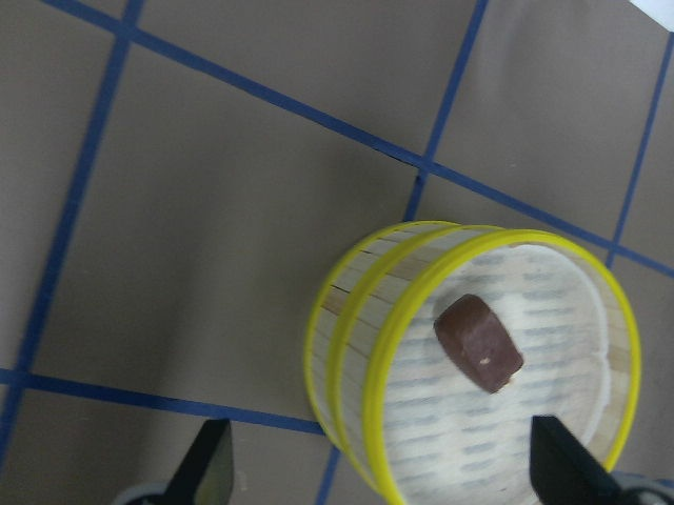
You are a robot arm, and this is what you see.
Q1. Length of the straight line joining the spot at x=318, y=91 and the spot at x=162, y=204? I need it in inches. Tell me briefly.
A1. That's roughly 5.7 inches.

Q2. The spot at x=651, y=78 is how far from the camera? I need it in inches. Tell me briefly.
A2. The camera is 19.8 inches from the spot at x=651, y=78.

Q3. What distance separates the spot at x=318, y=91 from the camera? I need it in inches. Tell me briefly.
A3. About 14.7 inches from the camera.

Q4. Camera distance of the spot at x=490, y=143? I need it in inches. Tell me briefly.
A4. 17.2 inches, roughly.

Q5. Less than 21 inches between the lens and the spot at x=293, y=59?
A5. Yep

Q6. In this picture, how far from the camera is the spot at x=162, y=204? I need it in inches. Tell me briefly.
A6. Maybe 13.4 inches.

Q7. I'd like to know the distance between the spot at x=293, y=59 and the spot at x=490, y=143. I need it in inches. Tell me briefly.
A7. That's roughly 7.5 inches.

